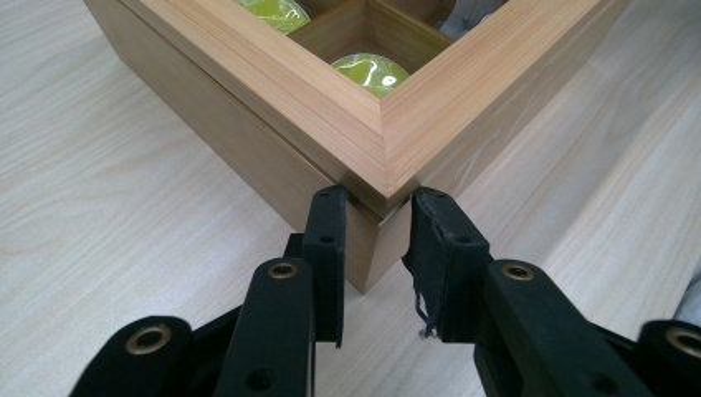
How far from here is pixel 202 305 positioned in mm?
160

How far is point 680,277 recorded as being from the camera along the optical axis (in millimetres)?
171

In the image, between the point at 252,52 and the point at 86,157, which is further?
the point at 86,157

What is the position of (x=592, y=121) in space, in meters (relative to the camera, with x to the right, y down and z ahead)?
(0.149, -0.048, 0.219)

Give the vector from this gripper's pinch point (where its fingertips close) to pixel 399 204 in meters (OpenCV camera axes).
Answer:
(0.003, -0.006, -0.023)

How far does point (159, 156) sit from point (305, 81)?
141mm

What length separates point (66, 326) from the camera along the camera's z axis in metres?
0.155

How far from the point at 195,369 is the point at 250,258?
0.113 metres

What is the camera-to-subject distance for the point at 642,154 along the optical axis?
0.680 ft

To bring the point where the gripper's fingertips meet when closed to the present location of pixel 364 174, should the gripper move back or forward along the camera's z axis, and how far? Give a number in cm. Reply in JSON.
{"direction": "back", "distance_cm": 3.0}

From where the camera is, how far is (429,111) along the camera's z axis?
0.091 meters

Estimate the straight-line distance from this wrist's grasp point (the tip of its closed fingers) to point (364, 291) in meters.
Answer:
0.057

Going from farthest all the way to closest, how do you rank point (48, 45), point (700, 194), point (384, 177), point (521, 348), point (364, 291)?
1. point (48, 45)
2. point (700, 194)
3. point (364, 291)
4. point (384, 177)
5. point (521, 348)

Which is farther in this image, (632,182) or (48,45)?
(48,45)

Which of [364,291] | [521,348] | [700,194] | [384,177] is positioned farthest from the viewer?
[700,194]

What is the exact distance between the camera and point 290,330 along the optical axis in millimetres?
55

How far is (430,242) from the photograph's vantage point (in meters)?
0.081

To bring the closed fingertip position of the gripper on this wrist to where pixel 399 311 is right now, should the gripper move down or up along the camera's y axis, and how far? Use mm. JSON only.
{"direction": "down", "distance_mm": 43}

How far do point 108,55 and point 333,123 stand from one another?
0.236 metres

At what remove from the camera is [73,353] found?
14.9 cm

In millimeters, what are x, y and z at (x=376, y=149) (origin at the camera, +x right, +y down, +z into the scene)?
(6, -12, 86)

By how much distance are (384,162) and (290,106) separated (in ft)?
0.096

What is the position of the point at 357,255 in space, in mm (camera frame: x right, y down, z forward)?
(3, 20, 124)

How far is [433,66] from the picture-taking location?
0.098 m

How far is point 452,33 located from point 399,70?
0.161 ft

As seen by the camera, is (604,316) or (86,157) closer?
(604,316)

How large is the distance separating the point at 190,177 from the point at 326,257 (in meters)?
0.149
